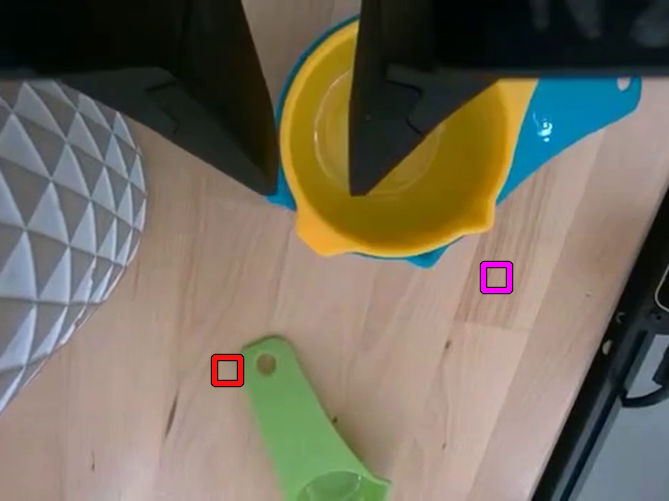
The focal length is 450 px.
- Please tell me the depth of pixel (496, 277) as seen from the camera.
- 23 cm
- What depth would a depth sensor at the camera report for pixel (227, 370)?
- 24 cm
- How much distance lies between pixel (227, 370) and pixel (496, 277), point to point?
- 15 cm
